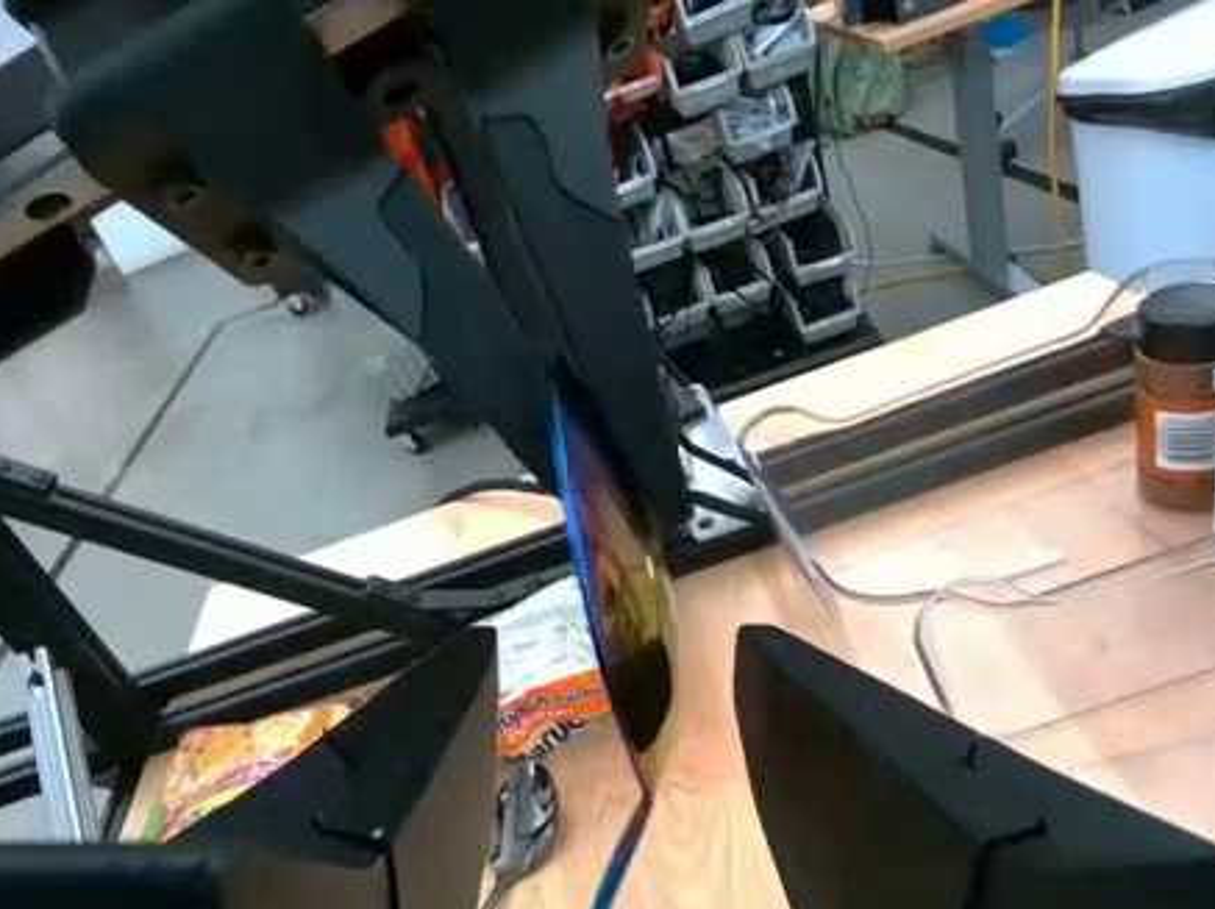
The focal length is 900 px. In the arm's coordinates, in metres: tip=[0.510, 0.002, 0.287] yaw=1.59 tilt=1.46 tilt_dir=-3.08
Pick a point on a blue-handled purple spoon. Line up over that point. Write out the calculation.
Blue-handled purple spoon: pixel (613, 601)
Going straight down, the gripper lands at: (613, 658)
Gap right in the image ~ 0.002 m
Gap up in the image ~ 0.002 m
Image right, in the arm's axes = (cos(yaw), sin(yaw)) = (cos(1.59), sin(1.59)) = (-0.019, 1.000)
Image up, in the arm's axes = (-sin(yaw), cos(yaw)) = (-1.000, -0.019)
Move = gap right * image right + gap up * image up = 0.002 * (-0.019, 1.000) + 0.002 * (-1.000, -0.019) = (-0.002, 0.002) m
New position = tip + move = (0.510, 0.002) + (-0.002, 0.002) = (0.508, 0.004) m
Distance to move = sqrt((-0.002)**2 + 0.002**2) = 0.003 m
Lined up before the move (within 0.02 m)? 0.003 < 0.02, so yes
